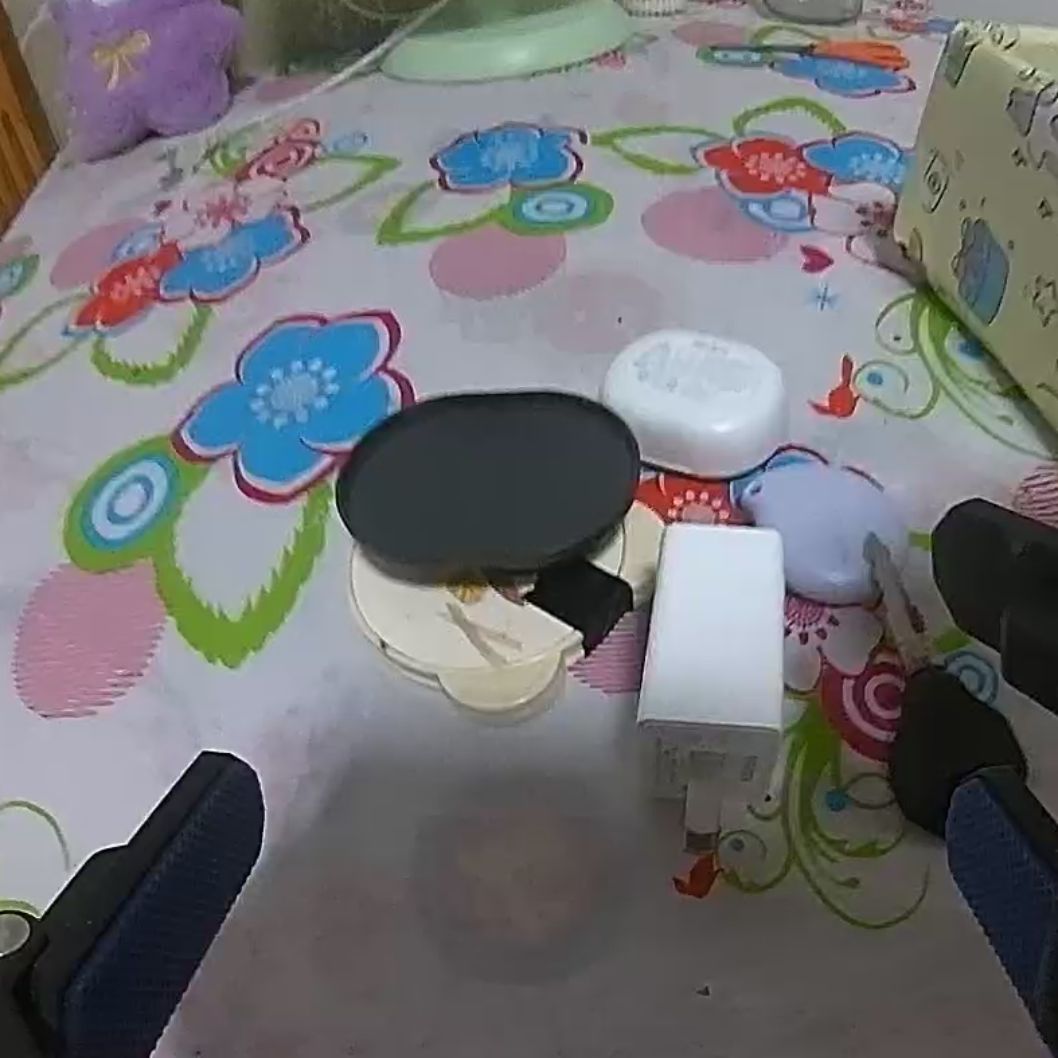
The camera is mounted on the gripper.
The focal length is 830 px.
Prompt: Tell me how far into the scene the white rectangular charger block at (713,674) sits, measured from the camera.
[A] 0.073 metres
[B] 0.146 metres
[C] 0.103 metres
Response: [B]

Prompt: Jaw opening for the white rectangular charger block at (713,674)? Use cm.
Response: 2.5 centimetres.

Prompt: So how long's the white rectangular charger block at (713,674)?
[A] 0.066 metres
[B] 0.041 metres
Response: [A]

